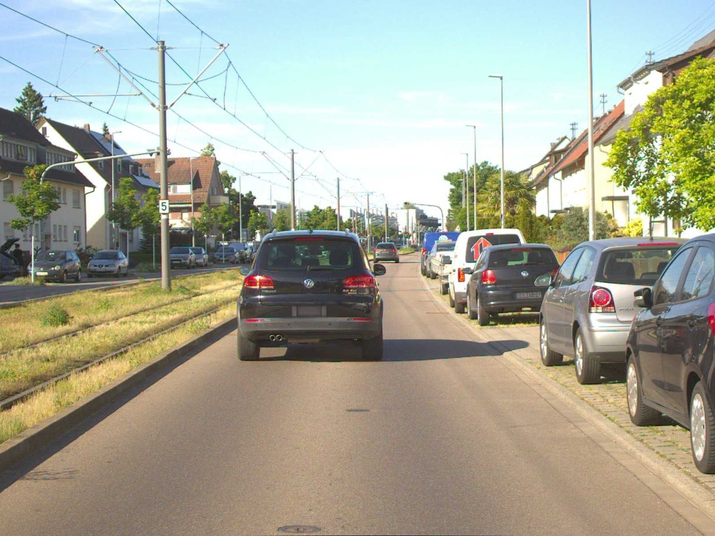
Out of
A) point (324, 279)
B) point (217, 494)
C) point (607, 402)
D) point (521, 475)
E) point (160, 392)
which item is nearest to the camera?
point (217, 494)

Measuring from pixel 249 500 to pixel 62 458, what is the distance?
225 centimetres

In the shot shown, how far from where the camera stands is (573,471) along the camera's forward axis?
10054 mm

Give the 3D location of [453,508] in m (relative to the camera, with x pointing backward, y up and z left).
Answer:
(-8.72, -1.36, -0.55)

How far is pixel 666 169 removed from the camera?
2992 centimetres

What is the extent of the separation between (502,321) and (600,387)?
1281cm

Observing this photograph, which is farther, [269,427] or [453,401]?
[453,401]

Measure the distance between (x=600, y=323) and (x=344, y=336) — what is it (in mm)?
4282

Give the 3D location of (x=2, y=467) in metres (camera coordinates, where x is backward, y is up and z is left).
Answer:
(-9.75, -1.26, 2.25)

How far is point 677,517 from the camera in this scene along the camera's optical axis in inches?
329

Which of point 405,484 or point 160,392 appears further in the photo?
point 160,392

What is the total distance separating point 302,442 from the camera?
1147 centimetres

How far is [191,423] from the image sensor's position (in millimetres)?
12566

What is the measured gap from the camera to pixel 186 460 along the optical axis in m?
10.6

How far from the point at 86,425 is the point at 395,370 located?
5863 millimetres

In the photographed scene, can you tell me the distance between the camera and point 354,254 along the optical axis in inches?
733

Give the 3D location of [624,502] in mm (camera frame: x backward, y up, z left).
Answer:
(-8912, -1356, -1556)

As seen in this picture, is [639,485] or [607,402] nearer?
[639,485]

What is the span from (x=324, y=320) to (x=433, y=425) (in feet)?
19.5

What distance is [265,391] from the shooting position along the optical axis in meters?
15.3

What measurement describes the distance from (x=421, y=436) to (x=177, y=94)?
32831mm

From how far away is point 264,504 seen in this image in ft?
29.0

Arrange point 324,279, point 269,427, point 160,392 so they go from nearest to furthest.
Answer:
1. point 269,427
2. point 160,392
3. point 324,279
